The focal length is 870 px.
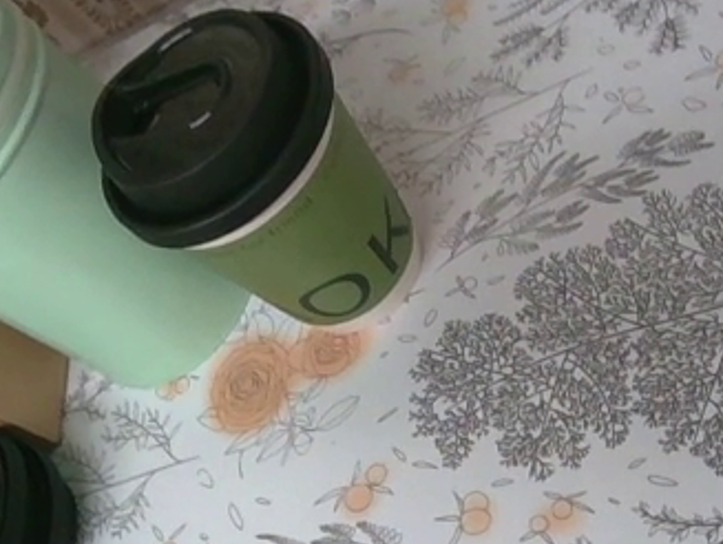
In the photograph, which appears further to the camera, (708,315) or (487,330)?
(487,330)

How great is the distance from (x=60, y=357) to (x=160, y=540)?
0.120 m

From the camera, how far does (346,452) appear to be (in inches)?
13.13

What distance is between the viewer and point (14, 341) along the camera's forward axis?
40.2 cm

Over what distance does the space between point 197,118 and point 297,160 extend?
37 mm

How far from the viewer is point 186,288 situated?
359 millimetres

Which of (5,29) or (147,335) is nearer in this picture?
(5,29)

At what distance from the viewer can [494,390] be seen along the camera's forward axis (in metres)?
0.317

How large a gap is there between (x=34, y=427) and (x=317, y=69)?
0.231m

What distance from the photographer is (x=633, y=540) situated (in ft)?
0.886

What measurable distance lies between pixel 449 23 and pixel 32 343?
0.829ft

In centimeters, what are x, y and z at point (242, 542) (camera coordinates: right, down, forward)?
(-4.7, 10.8, 33.7)

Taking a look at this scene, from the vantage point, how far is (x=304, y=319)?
0.347 meters

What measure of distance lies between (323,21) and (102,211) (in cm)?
19.8

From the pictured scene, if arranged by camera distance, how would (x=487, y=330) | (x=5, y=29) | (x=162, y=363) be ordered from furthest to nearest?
(x=162, y=363), (x=487, y=330), (x=5, y=29)

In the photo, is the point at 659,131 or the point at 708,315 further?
the point at 659,131

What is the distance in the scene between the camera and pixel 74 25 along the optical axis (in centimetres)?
58.8

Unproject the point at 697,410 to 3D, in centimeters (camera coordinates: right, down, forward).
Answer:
(10.9, 4.5, 28.0)

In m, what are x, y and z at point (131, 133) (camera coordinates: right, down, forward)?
(-0.076, -0.046, 0.287)

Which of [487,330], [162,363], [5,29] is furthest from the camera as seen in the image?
[162,363]

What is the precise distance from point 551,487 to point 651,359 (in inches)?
2.17

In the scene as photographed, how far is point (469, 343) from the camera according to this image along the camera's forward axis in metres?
0.331

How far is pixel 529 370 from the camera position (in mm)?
314
